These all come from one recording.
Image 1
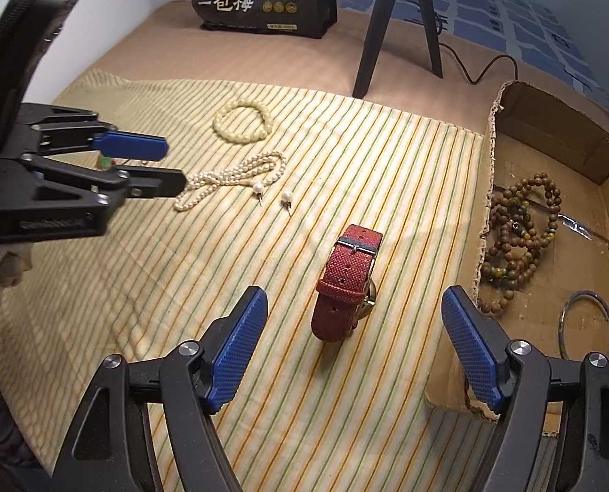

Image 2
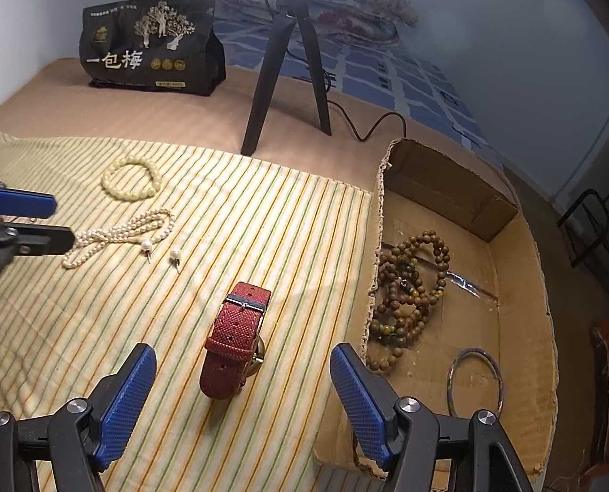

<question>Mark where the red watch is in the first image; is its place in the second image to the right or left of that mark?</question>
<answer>left</answer>
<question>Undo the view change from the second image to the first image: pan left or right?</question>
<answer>right</answer>
